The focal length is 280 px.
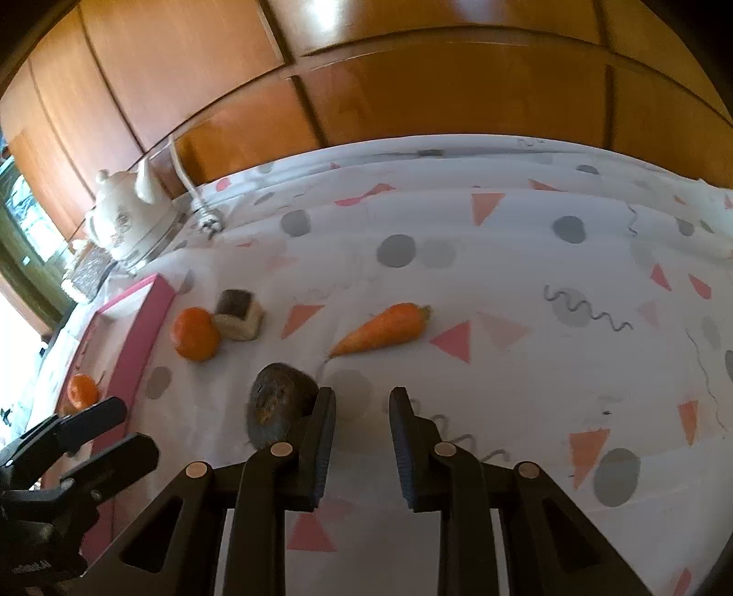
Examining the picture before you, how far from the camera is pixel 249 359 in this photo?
17.6cm

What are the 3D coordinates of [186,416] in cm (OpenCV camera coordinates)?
(-11.9, 6.6, 15.8)

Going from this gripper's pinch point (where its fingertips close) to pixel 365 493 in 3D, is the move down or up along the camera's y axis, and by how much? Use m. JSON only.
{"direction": "down", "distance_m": 0.043}

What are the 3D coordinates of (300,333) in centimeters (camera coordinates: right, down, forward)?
(-3.9, 0.9, 18.0)

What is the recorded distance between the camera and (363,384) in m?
0.148

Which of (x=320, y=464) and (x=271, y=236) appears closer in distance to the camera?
(x=320, y=464)

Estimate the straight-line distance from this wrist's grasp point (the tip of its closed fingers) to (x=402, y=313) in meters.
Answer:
0.050

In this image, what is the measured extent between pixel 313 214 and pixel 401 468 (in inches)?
8.37

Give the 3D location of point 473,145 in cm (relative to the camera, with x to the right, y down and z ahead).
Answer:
(12.9, -20.0, 25.9)

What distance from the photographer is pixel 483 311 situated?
15.5 cm

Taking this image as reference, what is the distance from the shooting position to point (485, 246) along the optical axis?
7.13 inches

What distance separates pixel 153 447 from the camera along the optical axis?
9.0 centimetres

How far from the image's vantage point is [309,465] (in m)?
0.072

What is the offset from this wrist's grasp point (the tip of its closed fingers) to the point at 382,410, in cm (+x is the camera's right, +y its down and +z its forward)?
(1.0, 0.9, 0.7)

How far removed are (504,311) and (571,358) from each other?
49mm

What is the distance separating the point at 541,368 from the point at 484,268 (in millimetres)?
78

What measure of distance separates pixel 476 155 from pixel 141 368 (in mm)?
408

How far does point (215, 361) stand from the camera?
18.2cm

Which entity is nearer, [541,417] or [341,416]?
[541,417]

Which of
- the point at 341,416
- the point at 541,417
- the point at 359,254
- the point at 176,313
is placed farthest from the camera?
the point at 176,313

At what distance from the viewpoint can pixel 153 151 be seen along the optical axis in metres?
0.364

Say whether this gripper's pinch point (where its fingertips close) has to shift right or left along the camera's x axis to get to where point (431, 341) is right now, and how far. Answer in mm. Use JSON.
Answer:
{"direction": "right", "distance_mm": 38}

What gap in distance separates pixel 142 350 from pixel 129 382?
3.4 cm

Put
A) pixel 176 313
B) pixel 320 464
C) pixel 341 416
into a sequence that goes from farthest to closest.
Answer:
pixel 176 313 → pixel 341 416 → pixel 320 464

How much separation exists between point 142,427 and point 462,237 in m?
0.286

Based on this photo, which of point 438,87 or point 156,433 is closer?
point 156,433

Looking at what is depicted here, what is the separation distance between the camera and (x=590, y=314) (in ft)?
0.423
